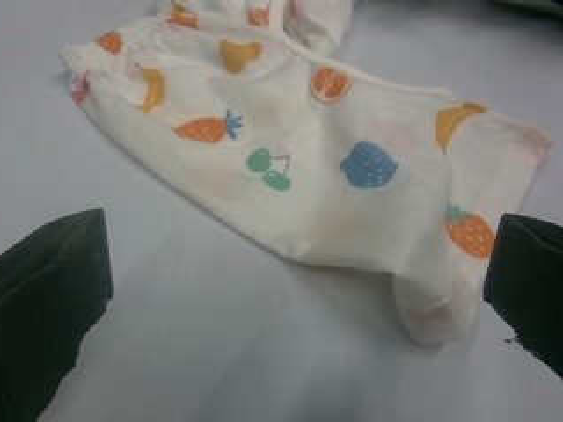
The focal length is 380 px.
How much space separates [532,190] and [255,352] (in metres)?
0.168

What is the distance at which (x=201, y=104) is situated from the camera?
22.8cm

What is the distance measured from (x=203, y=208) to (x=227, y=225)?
16 mm

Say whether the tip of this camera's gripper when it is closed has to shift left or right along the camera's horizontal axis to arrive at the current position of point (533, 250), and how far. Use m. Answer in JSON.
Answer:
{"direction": "right", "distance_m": 0.045}

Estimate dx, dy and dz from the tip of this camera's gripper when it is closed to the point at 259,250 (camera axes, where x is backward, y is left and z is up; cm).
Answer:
(-5.4, 1.4, -1.0)

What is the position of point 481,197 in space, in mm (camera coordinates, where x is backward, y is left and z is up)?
(-199, -102, 7)

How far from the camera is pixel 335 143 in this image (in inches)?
8.51

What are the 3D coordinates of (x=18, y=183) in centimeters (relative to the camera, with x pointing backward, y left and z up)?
(-18.0, 12.9, 1.3)

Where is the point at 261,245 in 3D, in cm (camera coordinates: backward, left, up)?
(-17.0, 0.9, -1.5)

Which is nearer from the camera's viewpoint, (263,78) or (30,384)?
(30,384)

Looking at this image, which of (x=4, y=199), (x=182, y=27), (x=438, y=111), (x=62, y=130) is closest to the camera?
(x=4, y=199)

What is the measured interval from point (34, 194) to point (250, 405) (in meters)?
0.140

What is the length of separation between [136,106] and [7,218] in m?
0.094

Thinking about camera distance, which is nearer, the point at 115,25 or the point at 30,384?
the point at 30,384

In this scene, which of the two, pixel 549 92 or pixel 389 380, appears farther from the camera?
pixel 549 92

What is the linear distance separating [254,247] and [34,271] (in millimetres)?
111

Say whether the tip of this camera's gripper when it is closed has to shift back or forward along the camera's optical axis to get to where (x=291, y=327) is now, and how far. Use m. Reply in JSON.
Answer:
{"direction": "forward", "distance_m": 0.033}

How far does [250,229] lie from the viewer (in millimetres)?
174

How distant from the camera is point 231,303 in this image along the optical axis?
0.151 metres

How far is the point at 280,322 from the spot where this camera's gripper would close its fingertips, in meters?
0.049

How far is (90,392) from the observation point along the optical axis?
0.126 meters

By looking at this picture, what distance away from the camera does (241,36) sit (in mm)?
260

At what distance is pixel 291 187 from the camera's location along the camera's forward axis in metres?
0.193

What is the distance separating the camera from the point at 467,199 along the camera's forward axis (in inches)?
7.77

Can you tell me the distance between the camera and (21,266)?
0.200 feet

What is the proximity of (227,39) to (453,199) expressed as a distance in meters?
0.176

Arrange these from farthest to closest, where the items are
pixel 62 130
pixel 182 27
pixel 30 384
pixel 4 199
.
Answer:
pixel 182 27, pixel 62 130, pixel 4 199, pixel 30 384
